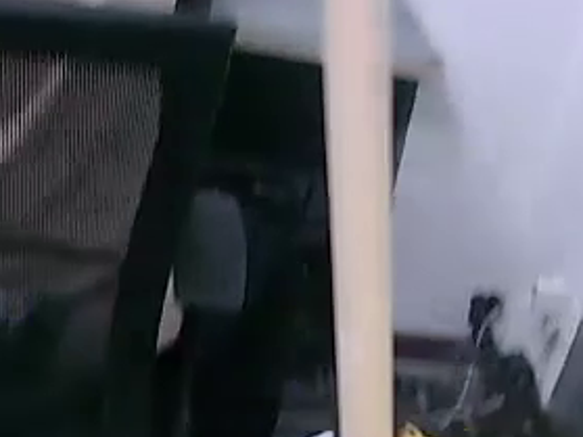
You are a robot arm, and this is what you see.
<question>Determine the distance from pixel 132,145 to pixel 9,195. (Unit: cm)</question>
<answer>8.7 centimeters</answer>
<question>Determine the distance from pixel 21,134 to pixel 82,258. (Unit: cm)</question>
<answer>9.4 centimeters</answer>
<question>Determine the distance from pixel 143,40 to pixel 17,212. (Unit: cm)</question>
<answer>14.6 centimeters</answer>
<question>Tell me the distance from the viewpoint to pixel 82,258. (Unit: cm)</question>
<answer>66.8 centimeters</answer>
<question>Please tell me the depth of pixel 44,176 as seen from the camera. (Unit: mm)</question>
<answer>638 millimeters</answer>
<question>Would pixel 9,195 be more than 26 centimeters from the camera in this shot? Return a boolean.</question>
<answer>true</answer>
